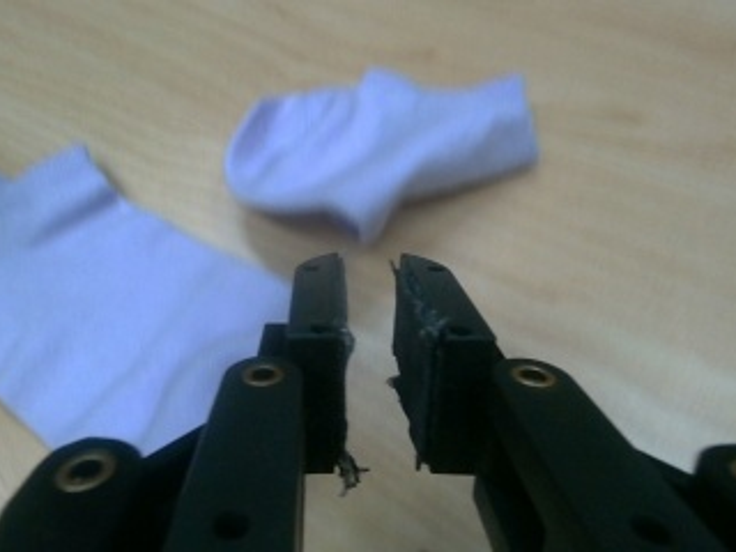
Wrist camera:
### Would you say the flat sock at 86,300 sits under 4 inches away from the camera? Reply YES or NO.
NO

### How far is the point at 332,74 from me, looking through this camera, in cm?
About 23.3 centimeters

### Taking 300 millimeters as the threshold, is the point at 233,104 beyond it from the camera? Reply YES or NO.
NO

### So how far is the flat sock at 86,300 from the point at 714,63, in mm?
About 279 millimeters

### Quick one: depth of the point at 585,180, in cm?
About 20.1 centimeters

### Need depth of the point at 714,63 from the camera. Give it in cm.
About 23.4 centimeters

